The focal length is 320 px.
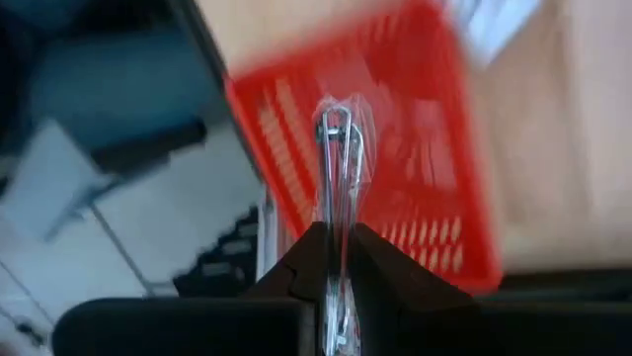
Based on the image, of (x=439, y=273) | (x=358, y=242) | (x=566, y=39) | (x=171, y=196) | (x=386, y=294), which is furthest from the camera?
(x=171, y=196)

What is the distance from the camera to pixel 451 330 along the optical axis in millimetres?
42

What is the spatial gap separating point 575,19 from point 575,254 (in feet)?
0.460

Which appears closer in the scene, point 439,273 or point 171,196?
point 439,273

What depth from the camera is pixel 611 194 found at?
180 millimetres

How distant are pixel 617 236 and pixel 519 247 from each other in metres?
0.050

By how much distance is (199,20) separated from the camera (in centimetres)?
21.9

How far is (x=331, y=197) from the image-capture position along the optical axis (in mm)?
110

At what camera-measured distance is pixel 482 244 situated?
0.172 meters

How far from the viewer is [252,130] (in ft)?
0.596

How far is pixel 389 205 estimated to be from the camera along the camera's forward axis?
0.223 meters

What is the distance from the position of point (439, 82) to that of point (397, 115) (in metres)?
0.030

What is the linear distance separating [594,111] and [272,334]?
8.17 inches

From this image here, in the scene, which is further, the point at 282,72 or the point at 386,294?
the point at 282,72

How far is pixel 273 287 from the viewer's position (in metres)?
0.063

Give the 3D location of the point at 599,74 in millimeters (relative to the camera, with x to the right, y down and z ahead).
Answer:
(143, -52, 158)

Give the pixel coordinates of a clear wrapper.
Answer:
(339, 148)

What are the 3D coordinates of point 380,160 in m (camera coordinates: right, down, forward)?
(0.044, -0.013, 0.211)
